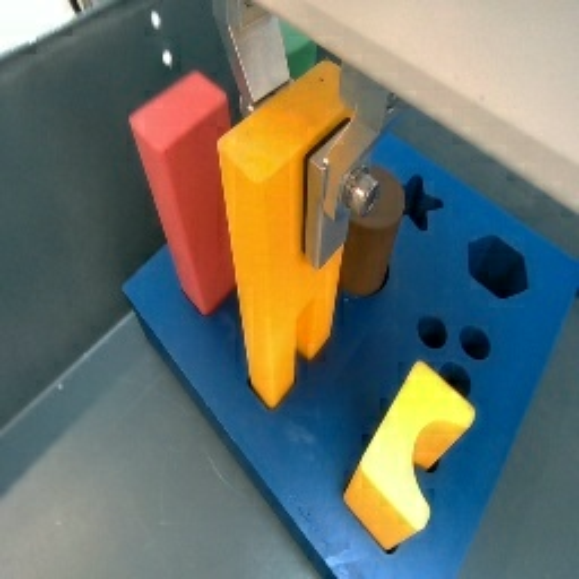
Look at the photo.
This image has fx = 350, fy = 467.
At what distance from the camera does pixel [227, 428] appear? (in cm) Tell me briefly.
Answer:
19.5 cm.
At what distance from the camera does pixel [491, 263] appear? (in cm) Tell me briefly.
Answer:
26.7 cm.
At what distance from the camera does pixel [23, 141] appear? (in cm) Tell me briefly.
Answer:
20.3 cm.
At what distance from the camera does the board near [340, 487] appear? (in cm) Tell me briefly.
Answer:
18.2 cm.
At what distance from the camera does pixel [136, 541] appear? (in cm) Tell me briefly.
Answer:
21.5 cm.
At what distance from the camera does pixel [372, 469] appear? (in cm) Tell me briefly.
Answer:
13.7 cm.
